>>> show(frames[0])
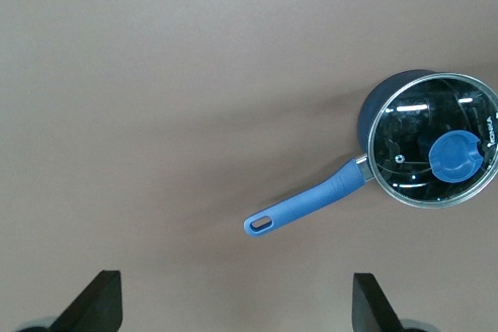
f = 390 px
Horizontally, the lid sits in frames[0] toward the right.
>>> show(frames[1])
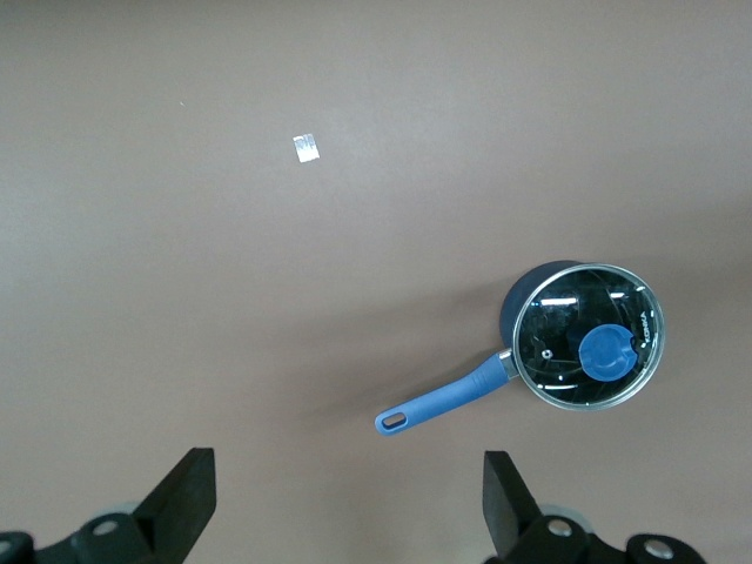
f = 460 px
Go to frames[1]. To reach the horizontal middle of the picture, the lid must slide left.
